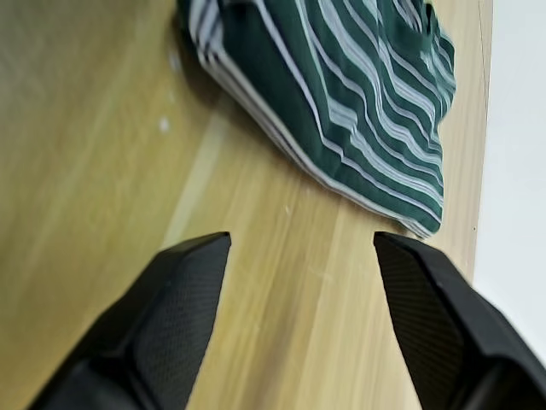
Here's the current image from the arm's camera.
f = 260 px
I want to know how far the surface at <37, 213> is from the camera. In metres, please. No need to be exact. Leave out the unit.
0.09
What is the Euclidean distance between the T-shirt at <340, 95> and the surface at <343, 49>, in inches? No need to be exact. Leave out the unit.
1
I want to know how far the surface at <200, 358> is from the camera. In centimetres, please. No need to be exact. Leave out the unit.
8
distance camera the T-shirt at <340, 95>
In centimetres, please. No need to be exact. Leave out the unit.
17
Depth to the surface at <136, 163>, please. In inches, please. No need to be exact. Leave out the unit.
4
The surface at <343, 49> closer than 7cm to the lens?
No
